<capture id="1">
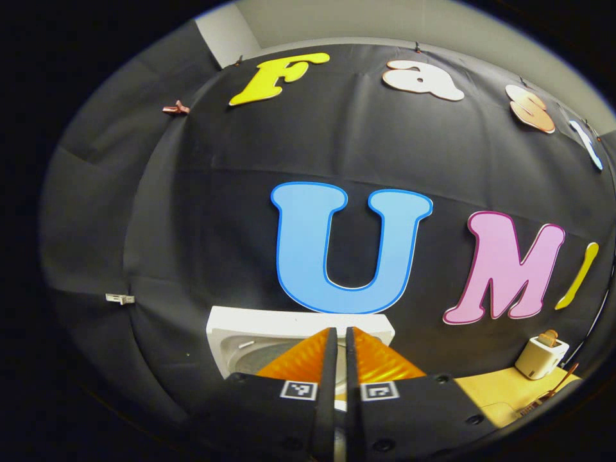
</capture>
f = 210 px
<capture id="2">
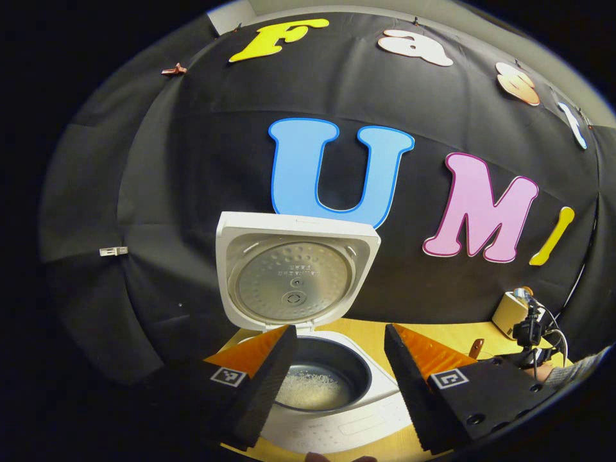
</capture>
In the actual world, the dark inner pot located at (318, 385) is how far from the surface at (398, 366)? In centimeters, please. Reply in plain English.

The segment joining the dark inner pot located at (318, 385) and the surface at (398, 366) has a length of 34.8 cm.

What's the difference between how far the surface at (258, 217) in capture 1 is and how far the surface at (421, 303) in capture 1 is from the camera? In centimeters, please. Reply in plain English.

Relative to the surface at (421, 303) in capture 1, the surface at (258, 217) in capture 1 is further back by 9.3 cm.

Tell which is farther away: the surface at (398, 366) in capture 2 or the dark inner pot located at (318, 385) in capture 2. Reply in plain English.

Of the two, the surface at (398, 366) in capture 2 and the dark inner pot located at (318, 385) in capture 2, the farther is the dark inner pot located at (318, 385) in capture 2.

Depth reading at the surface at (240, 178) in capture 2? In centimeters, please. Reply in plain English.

The depth of the surface at (240, 178) in capture 2 is 48.7 cm.

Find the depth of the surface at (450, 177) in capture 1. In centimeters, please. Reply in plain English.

The depth of the surface at (450, 177) in capture 1 is 34.3 cm.

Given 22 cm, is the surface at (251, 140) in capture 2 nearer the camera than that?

no

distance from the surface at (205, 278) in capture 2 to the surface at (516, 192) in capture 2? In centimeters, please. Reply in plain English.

Measured in 3D, the distance from the surface at (205, 278) in capture 2 to the surface at (516, 192) in capture 2 is 98.9 cm.

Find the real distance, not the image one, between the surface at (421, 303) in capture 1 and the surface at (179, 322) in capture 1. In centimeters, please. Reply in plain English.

The straight-line distance between the surface at (421, 303) in capture 1 and the surface at (179, 322) in capture 1 is 69.3 cm.

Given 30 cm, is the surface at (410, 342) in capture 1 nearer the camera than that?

no

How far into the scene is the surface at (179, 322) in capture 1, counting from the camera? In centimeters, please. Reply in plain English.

The surface at (179, 322) in capture 1 has a depth from the camera of 50.1 cm.

